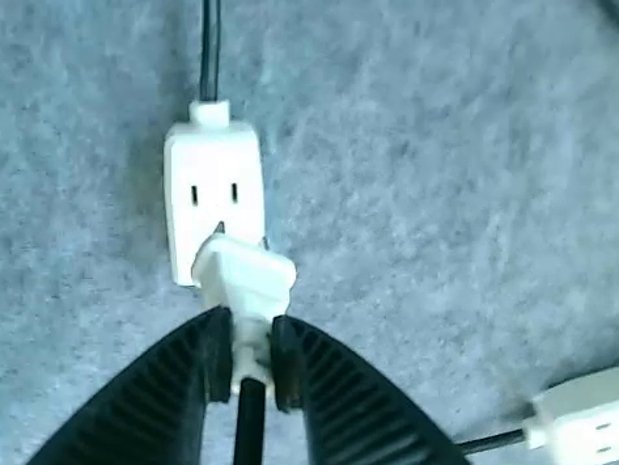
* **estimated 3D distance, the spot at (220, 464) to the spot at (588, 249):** 6 in
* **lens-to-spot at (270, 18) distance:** 7 in
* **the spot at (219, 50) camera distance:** 7 in
